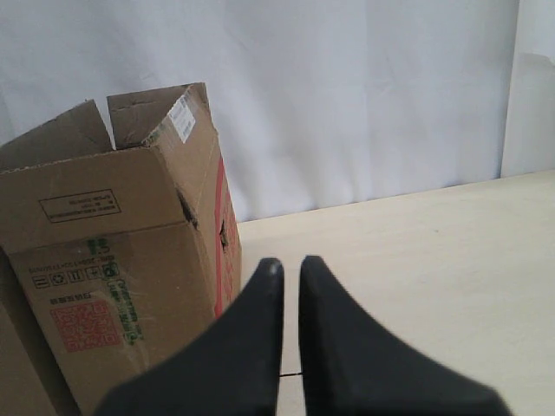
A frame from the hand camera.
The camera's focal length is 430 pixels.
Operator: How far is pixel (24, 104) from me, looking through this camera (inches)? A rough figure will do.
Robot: 26 inches
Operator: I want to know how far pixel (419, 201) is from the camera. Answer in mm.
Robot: 658 millimeters
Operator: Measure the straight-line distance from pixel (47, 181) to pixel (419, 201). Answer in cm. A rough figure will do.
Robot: 52 centimeters
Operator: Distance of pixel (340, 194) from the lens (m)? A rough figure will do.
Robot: 0.70 meters
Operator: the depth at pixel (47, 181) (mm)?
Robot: 303 millimeters
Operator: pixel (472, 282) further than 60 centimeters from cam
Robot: no
